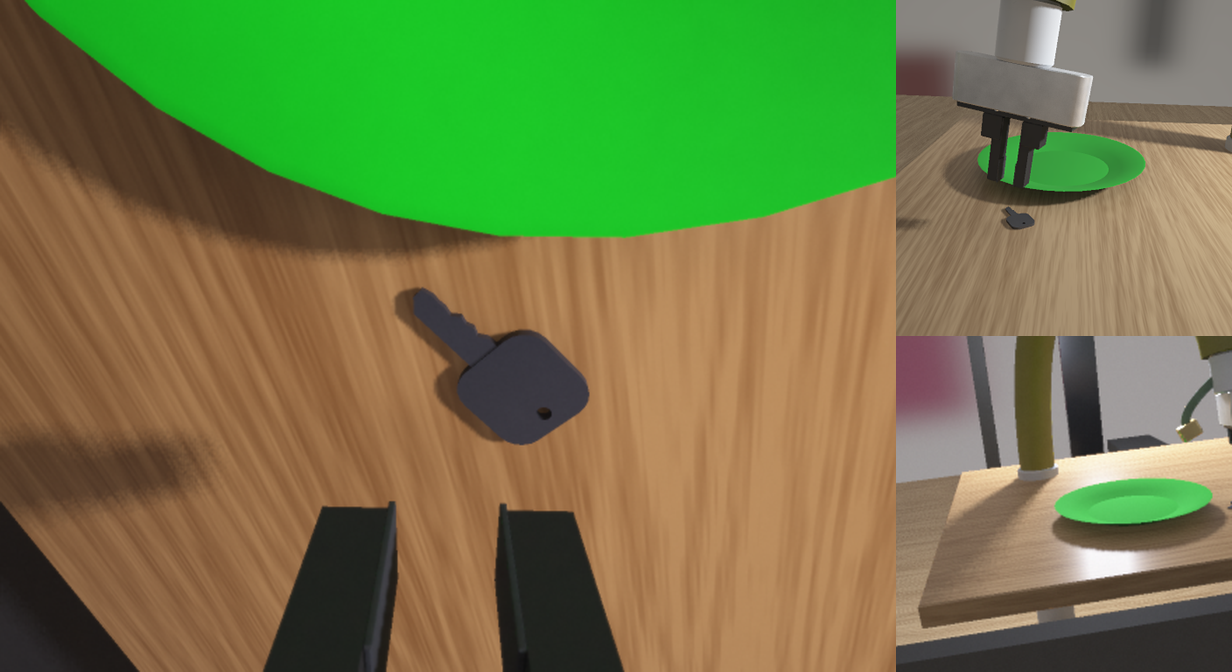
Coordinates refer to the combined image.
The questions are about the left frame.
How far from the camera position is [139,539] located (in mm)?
177

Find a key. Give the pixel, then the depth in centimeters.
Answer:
(507, 374), 12.1 centimeters

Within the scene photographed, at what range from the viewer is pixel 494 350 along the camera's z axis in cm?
11.9

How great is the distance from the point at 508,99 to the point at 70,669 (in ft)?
2.046

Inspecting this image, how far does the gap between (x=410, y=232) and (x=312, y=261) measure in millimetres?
25

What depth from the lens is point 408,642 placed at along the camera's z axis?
0.602 feet

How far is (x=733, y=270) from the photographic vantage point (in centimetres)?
10.6

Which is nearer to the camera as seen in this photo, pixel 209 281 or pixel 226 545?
pixel 209 281

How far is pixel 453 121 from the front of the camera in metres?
0.085

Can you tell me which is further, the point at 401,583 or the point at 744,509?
the point at 401,583

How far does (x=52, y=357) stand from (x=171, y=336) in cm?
4.2

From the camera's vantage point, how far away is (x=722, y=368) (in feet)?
0.382

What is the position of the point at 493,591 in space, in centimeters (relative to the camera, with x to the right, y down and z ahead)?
(1.5, 8.5, 16.4)

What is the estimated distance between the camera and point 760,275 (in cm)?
10.5

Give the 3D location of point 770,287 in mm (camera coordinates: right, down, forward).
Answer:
(70, -10, 106)

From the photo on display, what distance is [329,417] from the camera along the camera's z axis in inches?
5.49

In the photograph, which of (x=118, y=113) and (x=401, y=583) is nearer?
(x=118, y=113)

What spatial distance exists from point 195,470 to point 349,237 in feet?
0.321
